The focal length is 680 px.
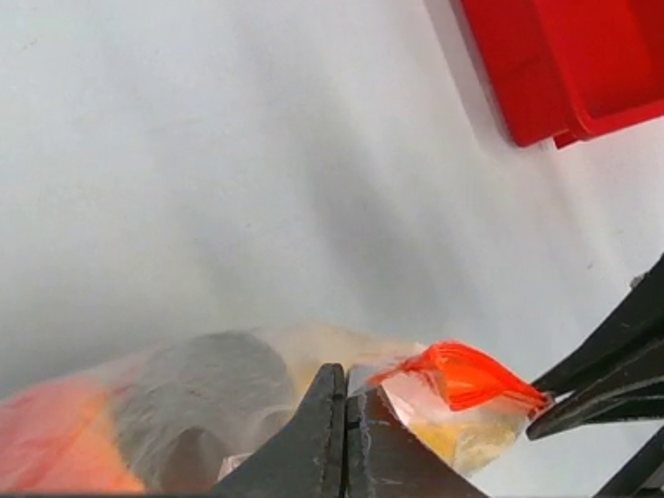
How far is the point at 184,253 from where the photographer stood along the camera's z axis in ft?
1.29

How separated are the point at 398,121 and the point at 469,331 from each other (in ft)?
0.54

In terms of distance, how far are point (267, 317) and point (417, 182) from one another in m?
0.16

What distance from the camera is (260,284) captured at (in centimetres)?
41.4

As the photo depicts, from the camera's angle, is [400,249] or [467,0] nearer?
[400,249]

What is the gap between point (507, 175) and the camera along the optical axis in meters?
0.56

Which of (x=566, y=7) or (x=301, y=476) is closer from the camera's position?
(x=301, y=476)

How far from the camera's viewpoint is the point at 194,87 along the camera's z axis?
0.42m

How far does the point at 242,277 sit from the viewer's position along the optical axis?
40.9 cm

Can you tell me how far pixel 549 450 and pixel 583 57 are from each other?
369 mm

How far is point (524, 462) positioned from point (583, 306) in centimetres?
15.2

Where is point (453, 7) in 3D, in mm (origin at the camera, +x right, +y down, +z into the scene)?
(100, -196, 563)

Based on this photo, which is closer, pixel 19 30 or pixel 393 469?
pixel 393 469

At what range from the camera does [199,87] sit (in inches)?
16.69

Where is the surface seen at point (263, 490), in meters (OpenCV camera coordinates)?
(-0.008, 0.029, 0.081)

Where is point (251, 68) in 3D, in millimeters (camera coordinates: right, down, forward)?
(-52, -116, 447)

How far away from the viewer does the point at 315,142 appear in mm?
460

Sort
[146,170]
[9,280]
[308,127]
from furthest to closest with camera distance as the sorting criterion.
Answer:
[308,127] > [146,170] > [9,280]

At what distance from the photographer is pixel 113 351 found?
1.179 ft

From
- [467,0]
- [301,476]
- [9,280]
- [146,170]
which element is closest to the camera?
[301,476]

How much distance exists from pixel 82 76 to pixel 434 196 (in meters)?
0.25

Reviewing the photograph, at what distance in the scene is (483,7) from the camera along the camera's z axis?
1.792ft

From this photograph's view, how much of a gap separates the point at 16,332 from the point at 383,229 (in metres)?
0.24
